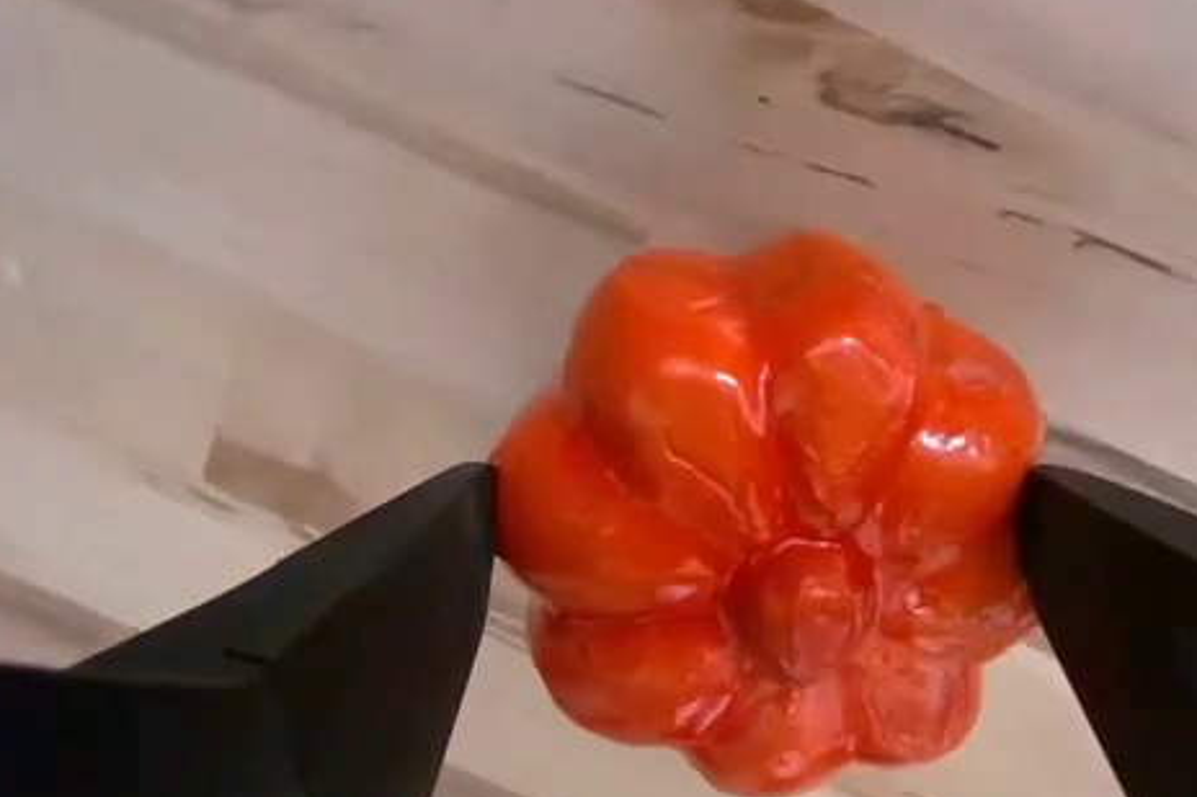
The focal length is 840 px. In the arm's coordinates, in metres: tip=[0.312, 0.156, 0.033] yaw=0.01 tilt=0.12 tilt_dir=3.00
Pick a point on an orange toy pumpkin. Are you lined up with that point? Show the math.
Orange toy pumpkin: pixel (764, 506)
Going straight down, the gripper lands at: (769, 495)
Gap right in the picture ≈ 0.000 m
Gap up in the picture ≈ 0.004 m
Picture right, in the arm's axes = (cos(yaw), sin(yaw)) = (cos(0.01), sin(0.01)) = (1.000, 0.010)
Picture up, in the arm's axes = (-sin(yaw), cos(yaw)) = (-0.010, 1.000)
Move = gap right * picture right + gap up * picture up = 0.000 * (1.000, 0.010) + 0.004 * (-0.010, 1.000) = (0.000, 0.004) m
Target = tip + move = (0.312, 0.156) + (0.000, 0.004) = (0.312, 0.160) m
Length of the move = sqrt(0.000^2 + 0.004^2) = 0.004 m
Lined up (within 0.02 m)? 0.004 < 0.02, so yes
